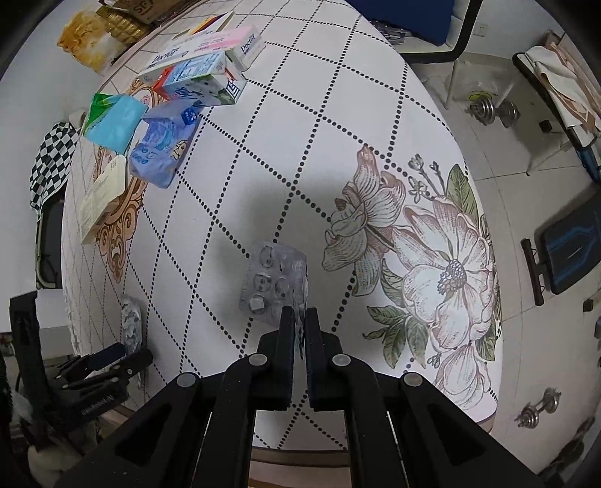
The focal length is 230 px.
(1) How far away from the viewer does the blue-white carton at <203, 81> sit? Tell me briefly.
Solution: 5.7 in from the camera.
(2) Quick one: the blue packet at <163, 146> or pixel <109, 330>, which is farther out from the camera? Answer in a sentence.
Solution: Pixel <109, 330> is farther.
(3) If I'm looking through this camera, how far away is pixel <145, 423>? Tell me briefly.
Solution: Somewhere near 1.7 in.
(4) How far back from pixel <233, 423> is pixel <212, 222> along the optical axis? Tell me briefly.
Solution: Just about 5.2 in.
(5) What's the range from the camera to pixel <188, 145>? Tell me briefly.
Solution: Somewhere near 7.7 in.
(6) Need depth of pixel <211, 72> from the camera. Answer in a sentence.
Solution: It's about 5.4 in away.
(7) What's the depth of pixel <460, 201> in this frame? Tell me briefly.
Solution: About 4.9 in.
